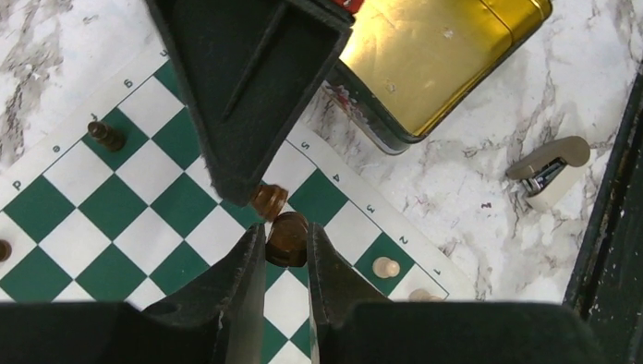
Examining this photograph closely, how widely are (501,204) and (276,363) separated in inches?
8.89

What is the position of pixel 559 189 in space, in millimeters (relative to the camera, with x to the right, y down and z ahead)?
(195, 6, 334)

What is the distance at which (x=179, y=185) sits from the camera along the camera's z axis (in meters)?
0.30

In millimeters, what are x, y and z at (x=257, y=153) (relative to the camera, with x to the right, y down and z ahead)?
(-25, -11, 157)

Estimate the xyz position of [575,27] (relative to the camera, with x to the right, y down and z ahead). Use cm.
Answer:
(24.2, -14.8, 38.7)

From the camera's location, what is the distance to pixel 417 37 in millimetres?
354

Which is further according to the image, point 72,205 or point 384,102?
point 384,102

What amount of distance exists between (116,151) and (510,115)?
33.3cm

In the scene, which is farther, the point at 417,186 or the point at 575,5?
the point at 575,5

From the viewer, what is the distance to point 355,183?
0.33 meters

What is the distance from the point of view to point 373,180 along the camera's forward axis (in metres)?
0.33

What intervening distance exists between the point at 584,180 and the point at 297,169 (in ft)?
0.85

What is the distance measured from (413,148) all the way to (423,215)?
5.7 cm

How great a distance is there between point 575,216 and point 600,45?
170mm

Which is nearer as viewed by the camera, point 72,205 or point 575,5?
point 72,205

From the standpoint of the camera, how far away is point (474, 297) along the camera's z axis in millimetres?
330

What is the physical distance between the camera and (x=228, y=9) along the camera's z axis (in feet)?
0.44

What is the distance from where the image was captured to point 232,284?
0.288ft

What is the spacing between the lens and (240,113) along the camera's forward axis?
14.8 cm

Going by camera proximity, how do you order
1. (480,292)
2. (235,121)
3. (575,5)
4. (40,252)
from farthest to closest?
1. (575,5)
2. (480,292)
3. (40,252)
4. (235,121)

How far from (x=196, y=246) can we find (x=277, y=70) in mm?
195

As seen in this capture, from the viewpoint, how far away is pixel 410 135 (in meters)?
0.28

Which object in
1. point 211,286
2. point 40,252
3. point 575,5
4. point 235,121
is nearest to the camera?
point 211,286
